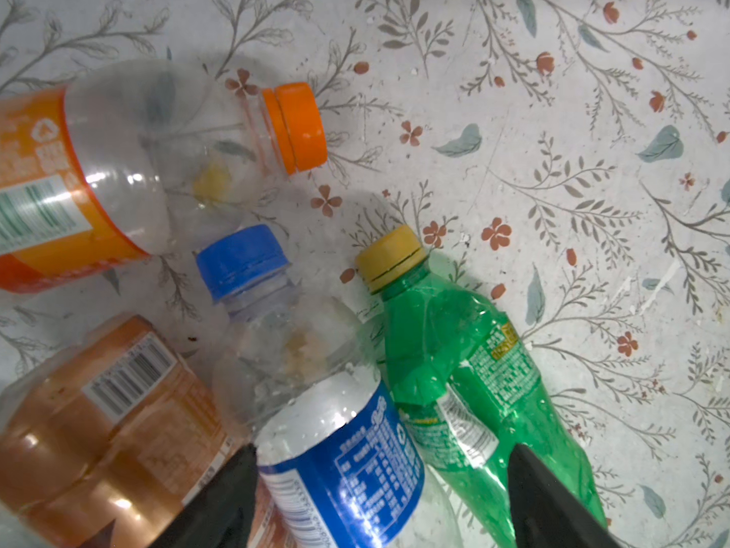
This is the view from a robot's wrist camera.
The estimated depth of the blue-label bottle @ (341, 473) from the camera is 11.5 cm.
Looking at the green bottle @ (452, 367) and pixel (530, 144), the one further back is pixel (530, 144).
Along the camera's viewing axis, pixel (550, 174) is 18.8 cm out.
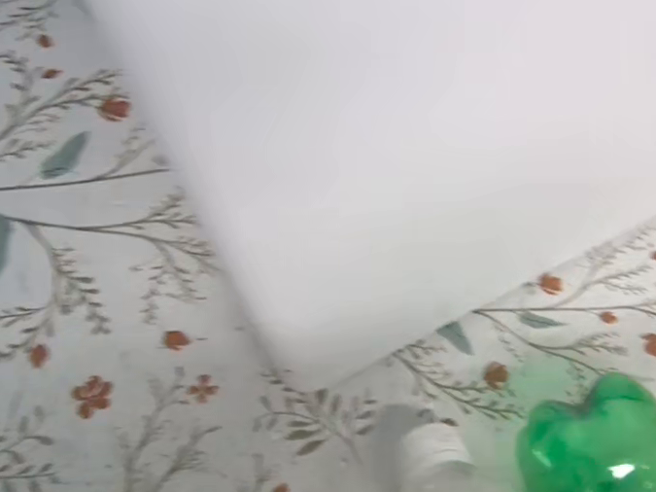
The estimated depth of pixel (576, 238) from the camera is 28.7 cm.
Looking at pixel (542, 93) and pixel (188, 93), the one further back is pixel (542, 93).
Along the camera's viewing axis, pixel (436, 481) is 22.8 cm out.
